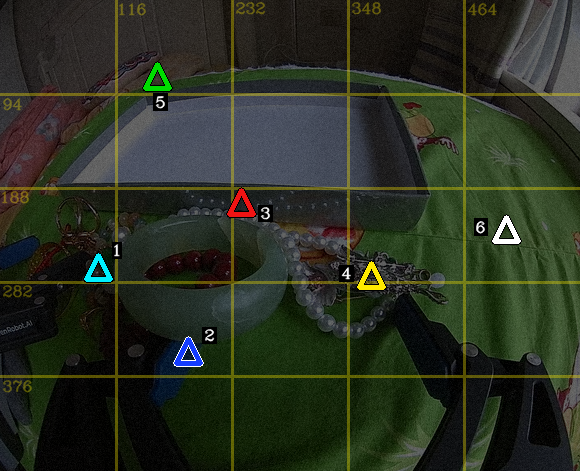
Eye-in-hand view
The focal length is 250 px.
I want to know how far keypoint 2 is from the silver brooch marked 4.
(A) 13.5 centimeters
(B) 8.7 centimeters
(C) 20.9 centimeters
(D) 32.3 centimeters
(B) 8.7 centimeters
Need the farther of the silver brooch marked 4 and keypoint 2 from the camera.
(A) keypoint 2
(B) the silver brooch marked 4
(B) the silver brooch marked 4
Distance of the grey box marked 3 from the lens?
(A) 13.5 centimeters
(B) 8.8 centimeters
(A) 13.5 centimeters
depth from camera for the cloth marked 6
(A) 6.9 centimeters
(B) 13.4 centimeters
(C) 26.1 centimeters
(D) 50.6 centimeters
(B) 13.4 centimeters
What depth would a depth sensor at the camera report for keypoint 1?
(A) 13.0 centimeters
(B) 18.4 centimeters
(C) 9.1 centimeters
(A) 13.0 centimeters
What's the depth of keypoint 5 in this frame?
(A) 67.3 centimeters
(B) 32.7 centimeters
(A) 67.3 centimeters
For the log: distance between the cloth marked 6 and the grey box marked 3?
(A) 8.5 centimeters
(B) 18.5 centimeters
(B) 18.5 centimeters
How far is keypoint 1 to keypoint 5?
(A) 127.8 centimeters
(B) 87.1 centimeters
(B) 87.1 centimeters
